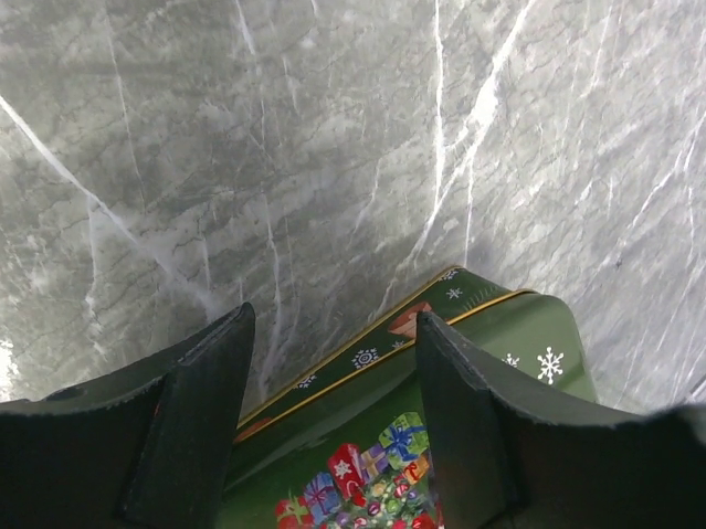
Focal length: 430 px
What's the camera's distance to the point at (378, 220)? That's 176 mm.
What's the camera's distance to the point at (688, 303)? That's 400 mm.
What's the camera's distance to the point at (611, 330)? That's 330 mm.
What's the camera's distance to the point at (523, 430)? That's 58 mm.
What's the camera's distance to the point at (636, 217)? That's 293 mm.
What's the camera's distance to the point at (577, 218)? That's 253 mm.
